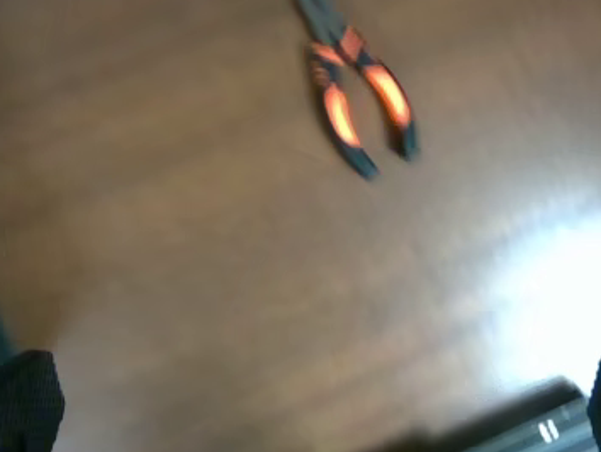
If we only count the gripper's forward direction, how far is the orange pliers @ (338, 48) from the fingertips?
roughly 11 inches
